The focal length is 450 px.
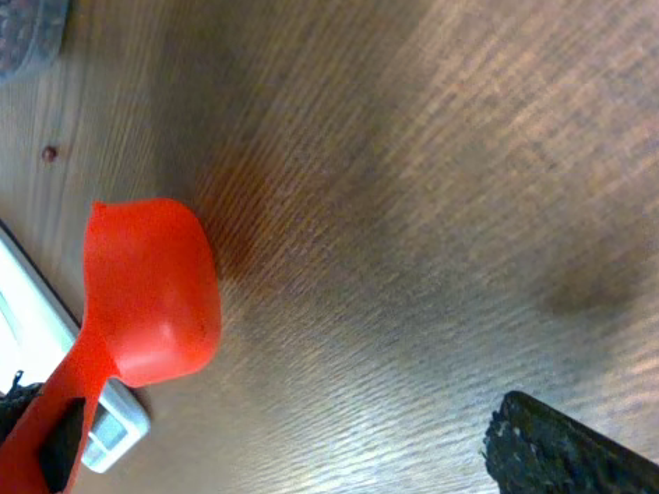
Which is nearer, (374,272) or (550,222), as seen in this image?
(550,222)

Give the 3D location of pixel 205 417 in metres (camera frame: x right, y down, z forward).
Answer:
(-0.063, 0.087, 0.224)

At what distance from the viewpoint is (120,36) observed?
0.142m

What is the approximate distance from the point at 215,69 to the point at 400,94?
57mm

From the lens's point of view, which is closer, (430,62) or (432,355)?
(430,62)

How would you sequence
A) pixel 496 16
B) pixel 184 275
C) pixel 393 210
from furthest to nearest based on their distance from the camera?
pixel 184 275, pixel 393 210, pixel 496 16

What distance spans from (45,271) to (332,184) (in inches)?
9.15

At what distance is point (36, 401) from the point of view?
8.1 cm

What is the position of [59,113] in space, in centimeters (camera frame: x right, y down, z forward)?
(-11.6, -5.7, 18.3)

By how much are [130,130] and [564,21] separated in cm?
13.8

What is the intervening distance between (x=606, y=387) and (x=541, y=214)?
42mm

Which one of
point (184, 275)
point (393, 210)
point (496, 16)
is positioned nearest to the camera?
point (496, 16)

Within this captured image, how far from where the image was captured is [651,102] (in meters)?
0.081

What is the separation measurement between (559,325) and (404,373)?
0.153 feet

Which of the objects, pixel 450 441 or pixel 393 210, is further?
pixel 450 441

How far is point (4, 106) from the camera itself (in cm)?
20.8

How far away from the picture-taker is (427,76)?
0.320 ft

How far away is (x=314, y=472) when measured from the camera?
0.188 m

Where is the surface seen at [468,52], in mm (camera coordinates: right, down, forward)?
(27, -38, 91)

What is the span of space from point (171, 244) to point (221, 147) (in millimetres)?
34

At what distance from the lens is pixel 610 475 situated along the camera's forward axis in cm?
6.7

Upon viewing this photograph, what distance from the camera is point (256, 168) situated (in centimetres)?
13.4

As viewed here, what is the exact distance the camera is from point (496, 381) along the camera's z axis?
0.120 metres
